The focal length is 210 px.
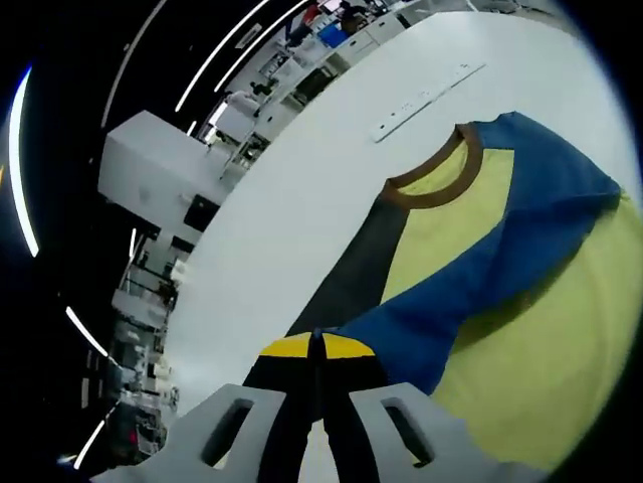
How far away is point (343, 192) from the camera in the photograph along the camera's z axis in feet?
1.050

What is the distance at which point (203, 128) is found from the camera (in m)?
4.738

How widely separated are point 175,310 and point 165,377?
45.7cm

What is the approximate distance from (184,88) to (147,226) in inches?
128.16

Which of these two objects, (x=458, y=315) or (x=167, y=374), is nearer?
(x=458, y=315)

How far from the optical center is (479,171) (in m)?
0.161

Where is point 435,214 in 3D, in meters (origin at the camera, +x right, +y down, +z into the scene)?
(0.118, -0.027, 0.187)

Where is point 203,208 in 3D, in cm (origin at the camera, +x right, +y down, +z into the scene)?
(-137.1, -40.5, 229.4)

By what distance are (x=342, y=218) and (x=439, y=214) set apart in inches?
5.59

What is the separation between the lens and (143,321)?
3.670m

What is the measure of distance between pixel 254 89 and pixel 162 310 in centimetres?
648.6

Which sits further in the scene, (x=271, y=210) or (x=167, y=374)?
(x=167, y=374)

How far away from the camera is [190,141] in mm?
2515

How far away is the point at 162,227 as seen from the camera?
102.62 inches

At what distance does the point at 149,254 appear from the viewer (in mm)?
4291

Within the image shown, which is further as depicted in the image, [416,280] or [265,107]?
[265,107]

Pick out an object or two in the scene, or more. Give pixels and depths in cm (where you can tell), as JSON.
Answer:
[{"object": "blue sleeve", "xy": [502, 247]}, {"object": "white power strip", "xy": [422, 99], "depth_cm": 26.9}, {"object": "brown collar", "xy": [432, 188], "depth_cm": 19.9}]

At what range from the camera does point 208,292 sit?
62.1cm
